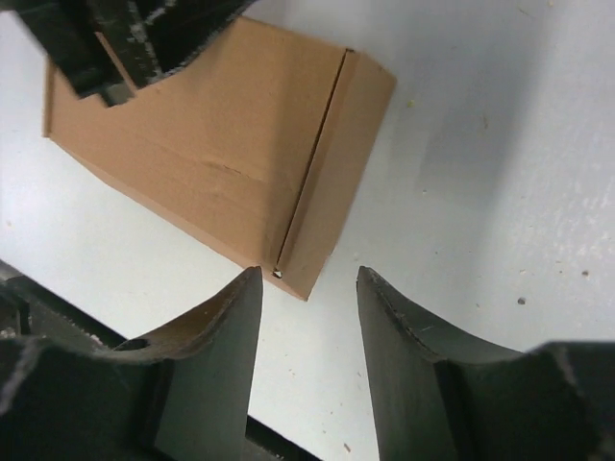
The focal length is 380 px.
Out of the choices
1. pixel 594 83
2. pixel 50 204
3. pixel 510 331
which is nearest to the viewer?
pixel 594 83

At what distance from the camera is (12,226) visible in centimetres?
38.0

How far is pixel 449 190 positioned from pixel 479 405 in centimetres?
13.4

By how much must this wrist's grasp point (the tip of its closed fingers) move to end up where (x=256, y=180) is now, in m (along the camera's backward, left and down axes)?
(-0.006, 0.022, -0.037)

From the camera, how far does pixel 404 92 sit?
173mm

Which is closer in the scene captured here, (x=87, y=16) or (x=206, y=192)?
(x=87, y=16)

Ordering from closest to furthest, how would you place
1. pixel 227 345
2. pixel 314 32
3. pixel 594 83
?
pixel 227 345 < pixel 594 83 < pixel 314 32

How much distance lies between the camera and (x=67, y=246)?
1.101ft

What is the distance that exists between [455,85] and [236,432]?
6.11 inches

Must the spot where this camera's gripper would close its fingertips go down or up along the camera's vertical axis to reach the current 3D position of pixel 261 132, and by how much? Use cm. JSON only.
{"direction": "up", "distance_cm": 5.5}

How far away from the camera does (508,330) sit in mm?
167

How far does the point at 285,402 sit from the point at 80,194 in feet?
0.791

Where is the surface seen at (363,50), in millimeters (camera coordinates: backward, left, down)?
(-179, -25, -84)

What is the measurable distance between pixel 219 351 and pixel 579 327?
0.150 metres

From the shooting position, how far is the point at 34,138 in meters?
0.338

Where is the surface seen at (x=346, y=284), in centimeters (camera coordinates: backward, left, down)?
(-20.3, -1.9, 3.0)

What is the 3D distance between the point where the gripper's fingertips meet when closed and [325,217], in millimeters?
31

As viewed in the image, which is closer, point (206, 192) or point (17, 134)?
point (206, 192)

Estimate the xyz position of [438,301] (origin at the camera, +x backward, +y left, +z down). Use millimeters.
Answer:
(-180, -61, 35)

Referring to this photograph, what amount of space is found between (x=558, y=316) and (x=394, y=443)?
112 mm

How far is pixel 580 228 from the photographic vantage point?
148 millimetres

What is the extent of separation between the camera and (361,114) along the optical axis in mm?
155

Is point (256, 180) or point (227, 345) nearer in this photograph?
point (227, 345)

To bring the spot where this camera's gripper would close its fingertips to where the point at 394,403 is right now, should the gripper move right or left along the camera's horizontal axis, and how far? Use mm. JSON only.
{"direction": "right", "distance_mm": 20}

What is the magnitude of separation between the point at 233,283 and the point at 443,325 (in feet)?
0.220

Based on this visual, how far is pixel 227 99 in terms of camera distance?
0.512 ft

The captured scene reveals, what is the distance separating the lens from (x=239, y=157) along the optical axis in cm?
15.8
